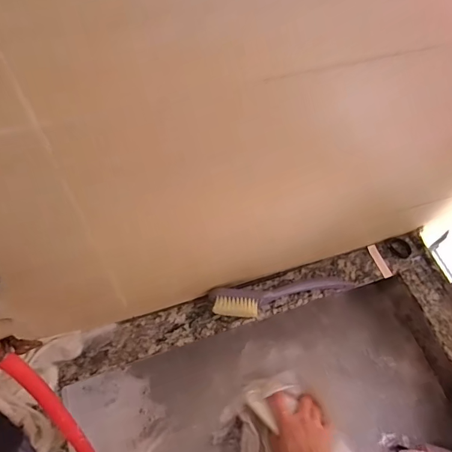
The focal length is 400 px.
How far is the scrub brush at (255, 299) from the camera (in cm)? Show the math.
Opposite edges: (209, 298), (354, 285)
Actual size across the line of sight ≈ 22.1 cm
Size in pixels = √((354 - 209)² + (298 - 285)²) = 146 px
Depth = focal length × actual size / size in pixels = 400 × 22.1 / 146 = 60.5 cm
